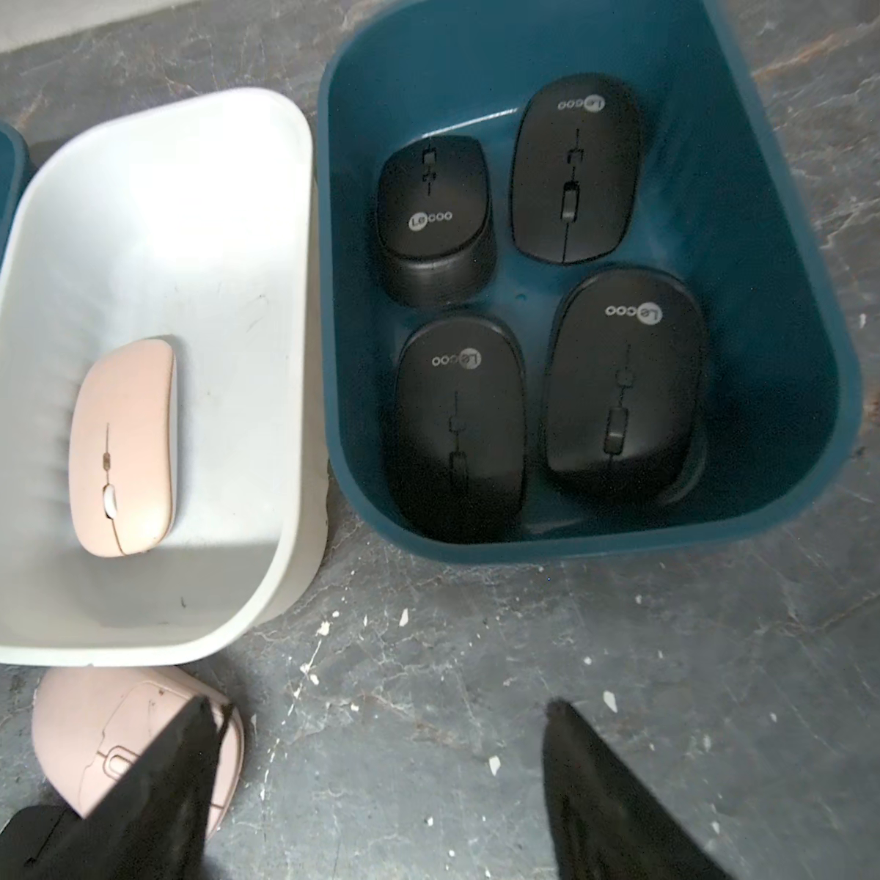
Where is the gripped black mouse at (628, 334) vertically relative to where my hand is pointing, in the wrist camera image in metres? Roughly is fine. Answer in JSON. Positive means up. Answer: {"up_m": 0.04}
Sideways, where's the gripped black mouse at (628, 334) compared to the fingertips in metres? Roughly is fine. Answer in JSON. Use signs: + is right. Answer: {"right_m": 0.09}
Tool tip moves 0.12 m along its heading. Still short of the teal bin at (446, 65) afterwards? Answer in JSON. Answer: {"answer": true}
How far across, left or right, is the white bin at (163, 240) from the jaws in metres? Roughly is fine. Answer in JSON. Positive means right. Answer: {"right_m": -0.13}
